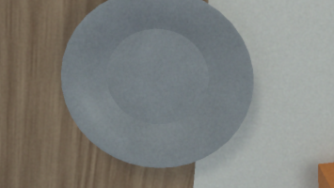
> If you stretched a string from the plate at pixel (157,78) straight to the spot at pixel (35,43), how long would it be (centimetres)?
approx. 10.6 centimetres
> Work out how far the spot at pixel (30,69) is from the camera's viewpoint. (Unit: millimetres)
approx. 324 millimetres
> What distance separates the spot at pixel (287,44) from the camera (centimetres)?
approx. 30.3 centimetres
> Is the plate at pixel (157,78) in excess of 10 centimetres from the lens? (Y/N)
Y
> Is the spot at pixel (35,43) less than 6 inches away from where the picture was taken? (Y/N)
N
